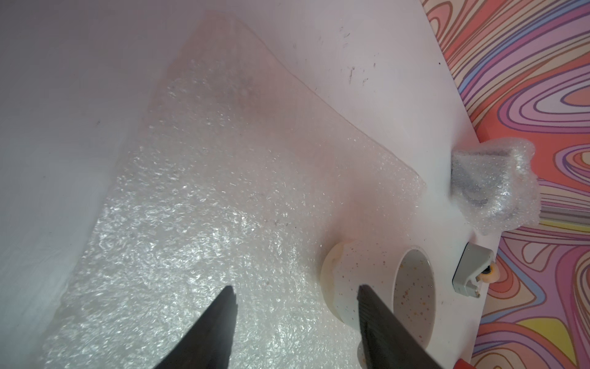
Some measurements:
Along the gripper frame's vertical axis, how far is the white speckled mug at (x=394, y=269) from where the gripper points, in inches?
down 2.3 inches
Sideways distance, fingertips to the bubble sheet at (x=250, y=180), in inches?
left 1.7 inches
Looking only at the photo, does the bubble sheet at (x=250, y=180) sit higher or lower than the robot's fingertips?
higher
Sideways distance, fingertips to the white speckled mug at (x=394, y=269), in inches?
right 3.4 inches
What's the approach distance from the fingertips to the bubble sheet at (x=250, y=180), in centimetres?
~11.7 centimetres
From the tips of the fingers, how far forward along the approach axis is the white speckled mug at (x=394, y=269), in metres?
~0.065 metres
